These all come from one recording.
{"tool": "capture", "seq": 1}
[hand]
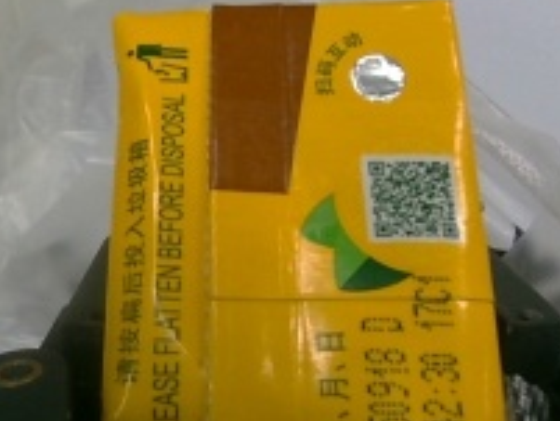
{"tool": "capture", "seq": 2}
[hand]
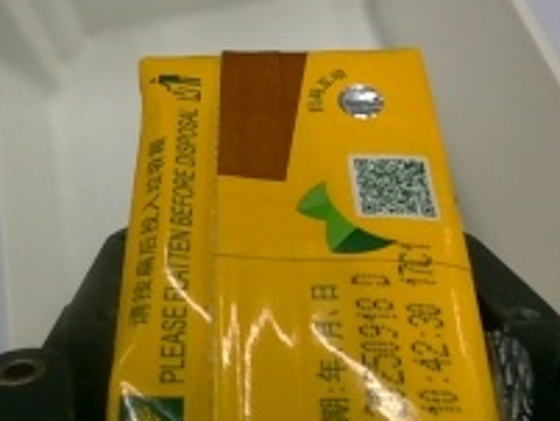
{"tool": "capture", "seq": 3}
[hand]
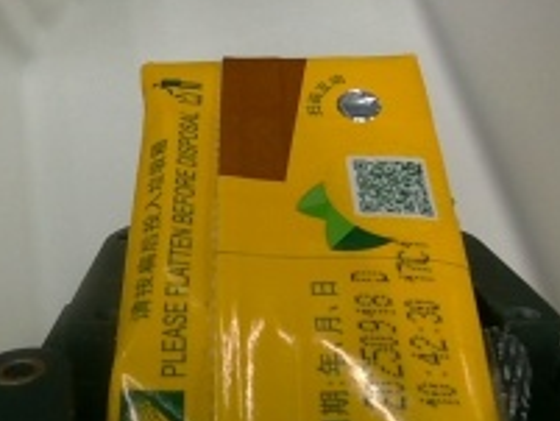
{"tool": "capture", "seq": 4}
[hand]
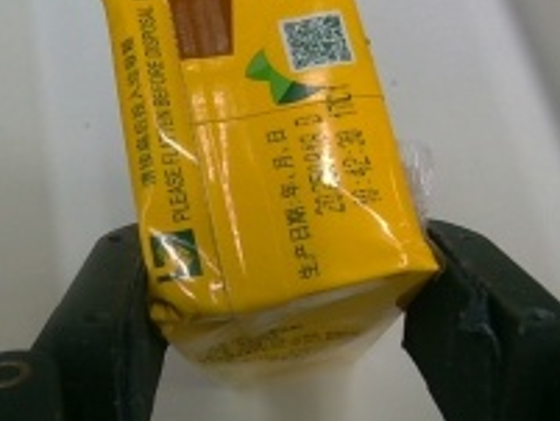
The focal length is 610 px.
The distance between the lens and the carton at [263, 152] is 3.0 in.
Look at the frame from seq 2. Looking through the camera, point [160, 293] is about 2.9 in away.
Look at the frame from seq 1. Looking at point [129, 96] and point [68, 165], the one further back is point [68, 165].
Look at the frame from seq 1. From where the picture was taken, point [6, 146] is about 7.0 in away.
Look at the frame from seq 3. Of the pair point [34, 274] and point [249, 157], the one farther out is point [34, 274].
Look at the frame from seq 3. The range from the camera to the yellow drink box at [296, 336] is 2.8 in.
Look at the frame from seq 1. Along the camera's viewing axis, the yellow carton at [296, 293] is 2.8 in out.
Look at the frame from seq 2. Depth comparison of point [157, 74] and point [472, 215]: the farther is point [472, 215].
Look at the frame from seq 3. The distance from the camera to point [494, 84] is 9.1 in.
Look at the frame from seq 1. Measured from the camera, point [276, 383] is 2.6 in away.
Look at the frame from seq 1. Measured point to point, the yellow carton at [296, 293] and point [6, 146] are 5.4 in apart.
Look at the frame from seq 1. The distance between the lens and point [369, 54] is 3.2 in.
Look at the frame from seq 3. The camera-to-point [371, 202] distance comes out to 3.2 in.
